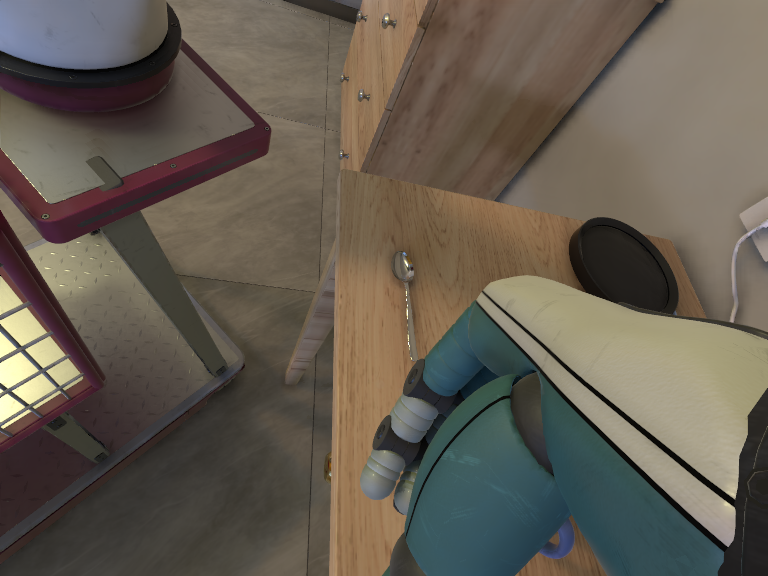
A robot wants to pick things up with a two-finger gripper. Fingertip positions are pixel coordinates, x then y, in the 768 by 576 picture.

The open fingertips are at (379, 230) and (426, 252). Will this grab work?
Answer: No

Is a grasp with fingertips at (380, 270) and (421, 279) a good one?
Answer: Yes

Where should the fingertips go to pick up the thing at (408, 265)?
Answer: [[381, 266], [418, 271]]

